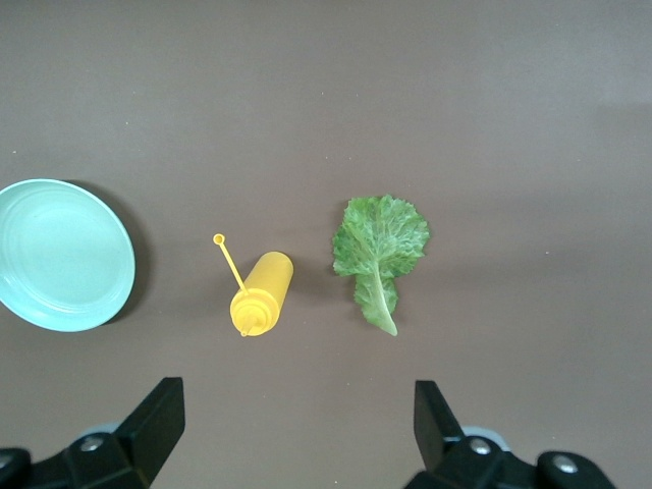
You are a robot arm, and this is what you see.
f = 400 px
Quick one: pixel <242, 346> nearer the lens than pixel <410, 72>? True or false? False
